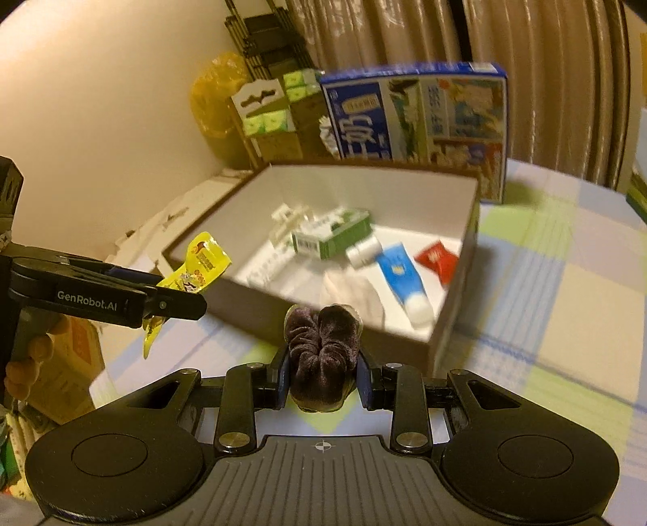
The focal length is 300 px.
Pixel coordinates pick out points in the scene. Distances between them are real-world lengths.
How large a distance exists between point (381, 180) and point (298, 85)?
4.064ft

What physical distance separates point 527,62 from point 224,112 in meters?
1.499

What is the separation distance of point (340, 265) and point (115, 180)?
1.494 meters

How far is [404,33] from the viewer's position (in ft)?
3.743

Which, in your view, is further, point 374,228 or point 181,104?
point 181,104

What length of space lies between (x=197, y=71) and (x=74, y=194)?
0.943 m

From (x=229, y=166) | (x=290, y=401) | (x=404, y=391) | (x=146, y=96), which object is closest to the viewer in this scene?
(x=404, y=391)

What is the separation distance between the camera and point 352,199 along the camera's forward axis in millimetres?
450

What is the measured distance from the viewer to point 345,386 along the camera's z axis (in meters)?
0.122

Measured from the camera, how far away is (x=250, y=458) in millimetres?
51

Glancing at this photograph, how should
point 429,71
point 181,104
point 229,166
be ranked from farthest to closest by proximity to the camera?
point 229,166
point 181,104
point 429,71

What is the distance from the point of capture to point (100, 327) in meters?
0.938

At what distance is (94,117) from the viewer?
3.362 ft

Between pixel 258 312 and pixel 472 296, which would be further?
pixel 472 296

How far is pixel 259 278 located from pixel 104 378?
30.9cm

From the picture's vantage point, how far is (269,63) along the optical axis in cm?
150.1

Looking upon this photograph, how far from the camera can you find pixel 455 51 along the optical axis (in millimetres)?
1022

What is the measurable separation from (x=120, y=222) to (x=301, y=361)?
1721 millimetres

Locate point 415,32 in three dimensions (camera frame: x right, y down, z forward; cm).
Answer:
(47.3, -124.5, 110.7)

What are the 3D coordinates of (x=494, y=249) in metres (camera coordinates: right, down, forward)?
(0.239, -0.040, 0.373)

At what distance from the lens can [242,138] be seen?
1400mm

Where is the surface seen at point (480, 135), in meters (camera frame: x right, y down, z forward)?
(0.230, -0.208, 0.364)

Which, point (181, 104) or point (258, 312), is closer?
point (258, 312)
